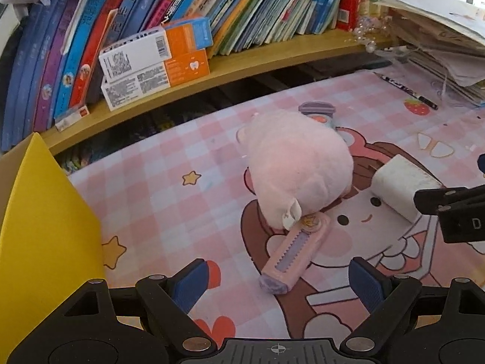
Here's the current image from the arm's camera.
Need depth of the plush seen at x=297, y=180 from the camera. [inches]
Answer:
7.1
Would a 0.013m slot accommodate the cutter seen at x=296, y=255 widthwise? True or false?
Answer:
false
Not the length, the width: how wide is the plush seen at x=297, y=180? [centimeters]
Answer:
7.4
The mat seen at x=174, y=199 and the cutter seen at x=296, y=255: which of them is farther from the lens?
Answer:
mat
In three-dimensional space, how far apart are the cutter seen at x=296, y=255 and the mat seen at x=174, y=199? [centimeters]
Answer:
13.3
